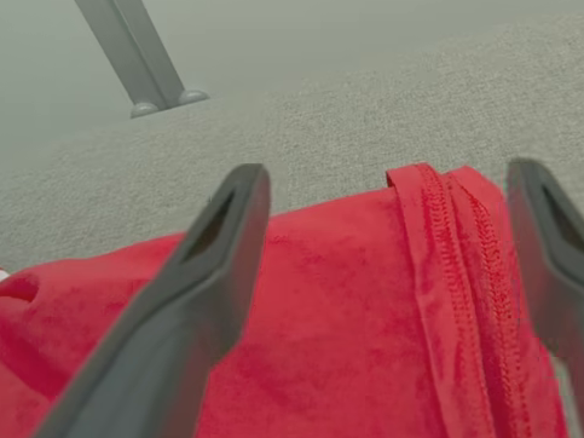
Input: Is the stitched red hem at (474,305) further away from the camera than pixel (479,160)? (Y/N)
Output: N.
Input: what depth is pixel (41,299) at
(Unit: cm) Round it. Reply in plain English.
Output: Pixel (41,299) lies at roughly 24 cm from the camera.
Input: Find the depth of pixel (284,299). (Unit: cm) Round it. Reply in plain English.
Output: Along the camera's viewing axis, pixel (284,299) is 22 cm out.
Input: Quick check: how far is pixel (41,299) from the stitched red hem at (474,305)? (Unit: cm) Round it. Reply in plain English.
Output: The actual distance between pixel (41,299) and the stitched red hem at (474,305) is close to 16 cm.
